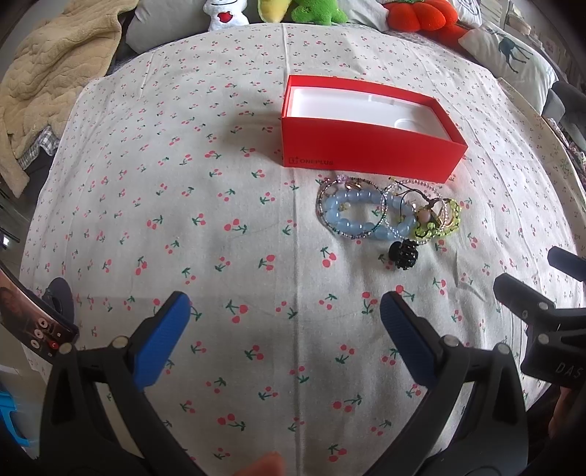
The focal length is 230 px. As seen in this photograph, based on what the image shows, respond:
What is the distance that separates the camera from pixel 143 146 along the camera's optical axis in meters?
0.230

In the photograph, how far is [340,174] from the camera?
0.201 meters

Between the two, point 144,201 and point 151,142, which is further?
point 151,142

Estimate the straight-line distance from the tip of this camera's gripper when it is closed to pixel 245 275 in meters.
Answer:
0.038

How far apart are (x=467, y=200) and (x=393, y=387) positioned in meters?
0.198

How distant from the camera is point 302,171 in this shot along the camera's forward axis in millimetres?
204

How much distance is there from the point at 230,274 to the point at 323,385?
10.1cm

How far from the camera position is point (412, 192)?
7.46 inches

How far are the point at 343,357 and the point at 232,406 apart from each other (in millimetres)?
80

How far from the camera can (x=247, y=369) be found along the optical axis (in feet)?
0.407

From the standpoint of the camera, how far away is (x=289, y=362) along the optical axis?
126mm

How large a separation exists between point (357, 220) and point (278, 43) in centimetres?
38.3

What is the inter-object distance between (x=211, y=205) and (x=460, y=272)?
0.223m

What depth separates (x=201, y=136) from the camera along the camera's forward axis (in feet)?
0.743

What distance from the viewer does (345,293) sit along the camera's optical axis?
15.0cm

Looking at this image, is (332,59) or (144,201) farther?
(332,59)

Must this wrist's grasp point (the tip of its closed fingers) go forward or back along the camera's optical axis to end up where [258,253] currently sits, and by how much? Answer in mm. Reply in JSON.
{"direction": "forward", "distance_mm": 35}

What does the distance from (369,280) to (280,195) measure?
0.327 ft

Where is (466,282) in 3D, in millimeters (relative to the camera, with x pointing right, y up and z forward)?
(155, -44, 140)

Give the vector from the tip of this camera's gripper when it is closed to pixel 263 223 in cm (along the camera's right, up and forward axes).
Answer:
(-1.6, 4.1, 4.7)

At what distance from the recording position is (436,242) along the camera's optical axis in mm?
165

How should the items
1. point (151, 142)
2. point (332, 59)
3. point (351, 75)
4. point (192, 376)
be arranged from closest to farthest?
point (192, 376) < point (151, 142) < point (351, 75) < point (332, 59)

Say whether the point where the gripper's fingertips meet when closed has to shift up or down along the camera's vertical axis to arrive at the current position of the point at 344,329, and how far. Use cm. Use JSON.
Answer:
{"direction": "down", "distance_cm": 3.0}

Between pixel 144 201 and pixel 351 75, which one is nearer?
pixel 144 201

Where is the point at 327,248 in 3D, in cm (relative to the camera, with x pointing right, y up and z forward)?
(3.4, -1.3, 16.8)

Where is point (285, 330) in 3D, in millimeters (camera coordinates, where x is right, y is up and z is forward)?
(2, -64, 136)

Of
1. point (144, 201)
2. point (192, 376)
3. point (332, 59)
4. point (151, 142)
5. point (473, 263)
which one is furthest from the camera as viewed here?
point (332, 59)
